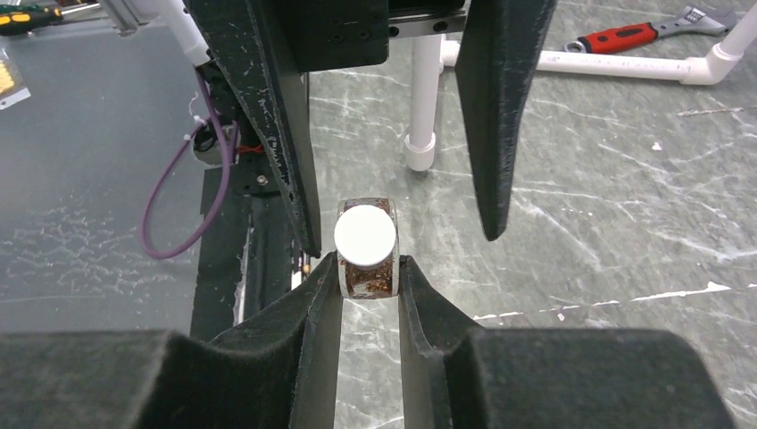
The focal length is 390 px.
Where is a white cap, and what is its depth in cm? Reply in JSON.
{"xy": [363, 231], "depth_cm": 9.7}
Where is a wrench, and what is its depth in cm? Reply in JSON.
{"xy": [713, 22], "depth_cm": 55.0}
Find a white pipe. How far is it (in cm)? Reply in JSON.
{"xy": [427, 45], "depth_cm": 31.6}
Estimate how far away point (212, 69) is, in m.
0.39
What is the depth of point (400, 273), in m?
0.12
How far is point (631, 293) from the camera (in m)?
0.40
